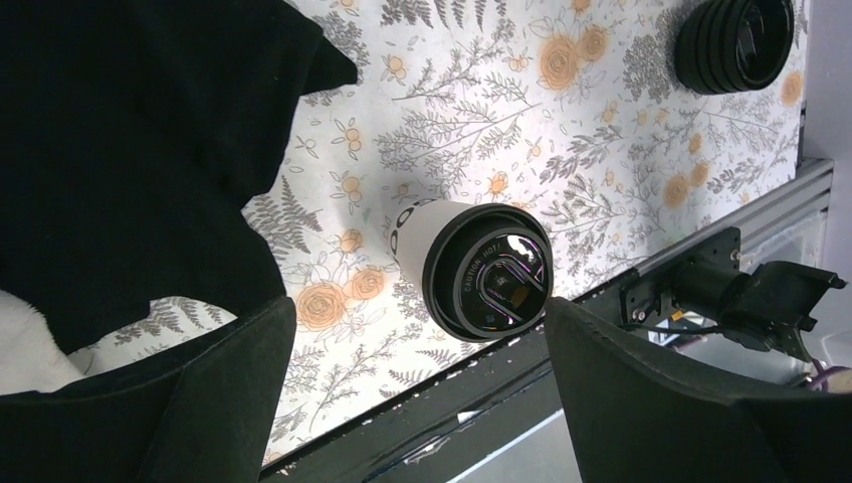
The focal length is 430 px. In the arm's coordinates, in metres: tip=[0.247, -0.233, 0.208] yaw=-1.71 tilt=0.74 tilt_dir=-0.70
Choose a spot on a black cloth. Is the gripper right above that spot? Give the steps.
Black cloth: pixel (155, 86)
Where the gripper would land: (309, 208)
Offset right in the image: about -0.085 m
Offset up in the image: about 0.079 m
Image right, in the arm's axes = (cos(yaw), sin(yaw)) = (cos(-1.71), sin(-1.71)) = (-0.139, -0.990)
Image up, in the arm's axes = (-sin(yaw), cos(yaw)) = (0.990, -0.139)
Move = offset right * image right + offset up * image up = -0.085 * (-0.139, -0.990) + 0.079 * (0.990, -0.139) = (0.090, 0.073) m
New position = tip + move = (0.247, -0.233) + (0.090, 0.073) = (0.337, -0.160) m
Distance to move = sqrt(0.090^2 + 0.073^2) = 0.116 m
Lined up (within 0.02 m)? 0.116 >= 0.02, so no
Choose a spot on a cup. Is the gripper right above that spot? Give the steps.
Cup: pixel (471, 252)
Where the gripper would land: (309, 208)
Offset right in the image: about 0.065 m
Offset up in the image: about -0.010 m
Image right, in the arm's axes = (cos(yaw), sin(yaw)) = (cos(-1.71), sin(-1.71)) = (-0.139, -0.990)
Image up, in the arm's axes = (-sin(yaw), cos(yaw)) = (0.990, -0.139)
Move = offset right * image right + offset up * image up = 0.065 * (-0.139, -0.990) + (-0.010) * (0.990, -0.139) = (-0.019, -0.063) m
New position = tip + move = (0.247, -0.233) + (-0.019, -0.063) = (0.228, -0.296) m
Distance to move = sqrt((-0.019)^2 + (-0.063)^2) = 0.066 m
Lined up (within 0.02 m)? 0.066 >= 0.02, so no
